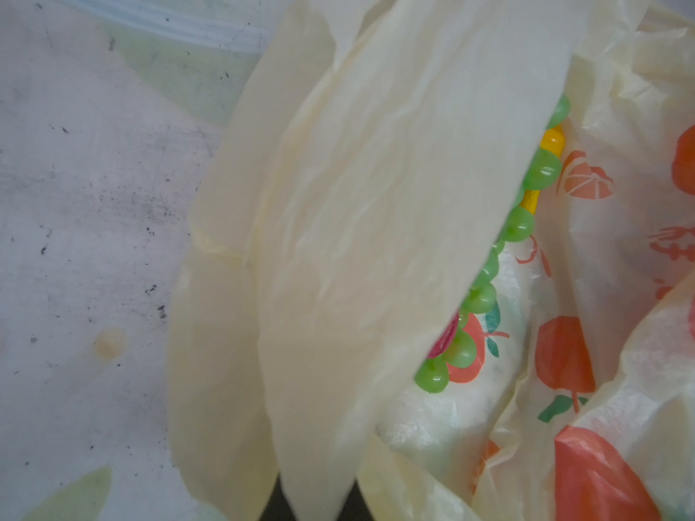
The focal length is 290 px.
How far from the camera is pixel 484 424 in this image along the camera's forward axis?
0.180 meters

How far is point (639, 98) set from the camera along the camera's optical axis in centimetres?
17.2

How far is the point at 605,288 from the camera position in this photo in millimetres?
184

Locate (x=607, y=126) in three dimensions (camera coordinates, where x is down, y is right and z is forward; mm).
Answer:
(-73, 151, 186)

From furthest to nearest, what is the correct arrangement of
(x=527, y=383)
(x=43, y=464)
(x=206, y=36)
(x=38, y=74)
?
(x=527, y=383) > (x=206, y=36) > (x=38, y=74) > (x=43, y=464)

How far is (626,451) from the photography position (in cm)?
14.2

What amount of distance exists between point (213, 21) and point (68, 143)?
4.20 inches

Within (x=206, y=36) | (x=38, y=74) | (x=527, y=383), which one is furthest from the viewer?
(x=527, y=383)

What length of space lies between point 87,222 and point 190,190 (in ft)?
0.156

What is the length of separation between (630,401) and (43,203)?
273 millimetres

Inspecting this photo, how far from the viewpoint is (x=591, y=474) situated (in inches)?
5.69

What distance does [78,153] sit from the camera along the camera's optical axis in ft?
0.422

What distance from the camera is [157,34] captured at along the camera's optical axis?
153 mm

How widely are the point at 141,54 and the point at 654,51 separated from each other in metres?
0.267

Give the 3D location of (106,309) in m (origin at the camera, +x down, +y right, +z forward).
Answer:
(0.021, -0.109, 0.122)

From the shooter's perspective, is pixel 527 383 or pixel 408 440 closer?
pixel 408 440

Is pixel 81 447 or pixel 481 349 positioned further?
pixel 481 349

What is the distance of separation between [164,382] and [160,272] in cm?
4.8

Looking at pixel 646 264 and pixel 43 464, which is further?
pixel 646 264

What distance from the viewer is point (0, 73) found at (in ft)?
0.399

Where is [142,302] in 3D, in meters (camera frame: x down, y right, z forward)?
(0.018, -0.096, 0.128)

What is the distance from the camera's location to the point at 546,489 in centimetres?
16.4

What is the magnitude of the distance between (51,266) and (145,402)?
7.1 cm
